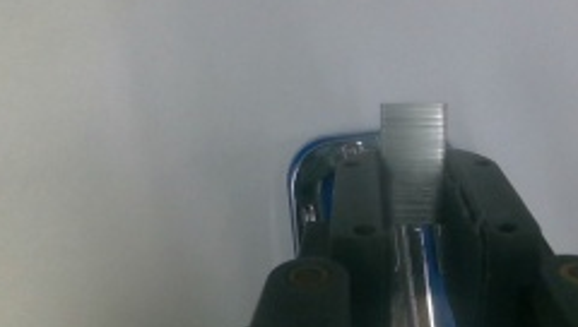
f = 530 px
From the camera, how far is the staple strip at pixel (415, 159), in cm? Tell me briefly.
The staple strip at pixel (415, 159) sits 9.8 centimeters from the camera.
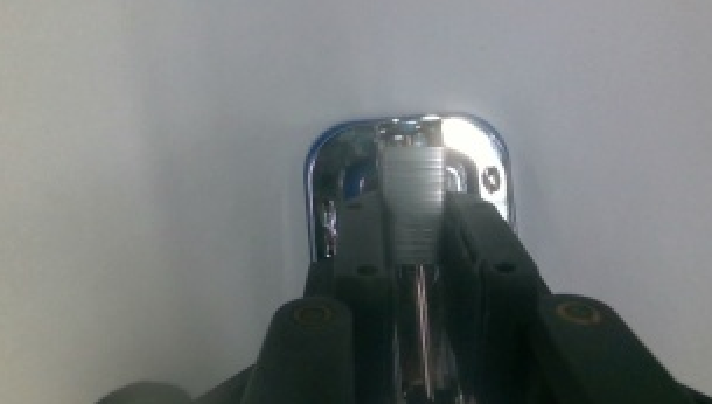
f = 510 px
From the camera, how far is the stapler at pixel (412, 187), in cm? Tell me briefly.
The stapler at pixel (412, 187) sits 9.9 centimeters from the camera.
